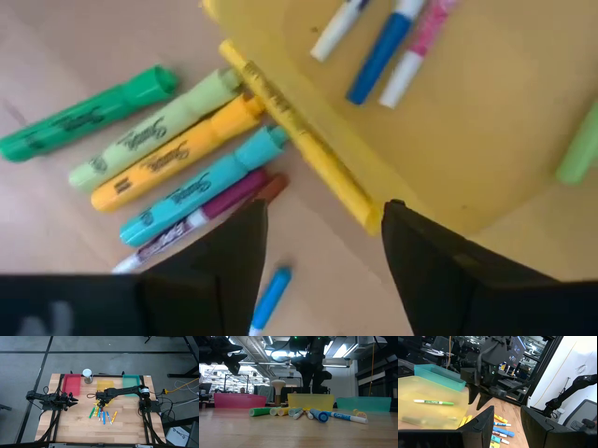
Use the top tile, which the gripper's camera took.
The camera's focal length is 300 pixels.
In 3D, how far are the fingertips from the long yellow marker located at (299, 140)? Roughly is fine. 7 cm
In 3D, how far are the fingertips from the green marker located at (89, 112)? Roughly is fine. 16 cm
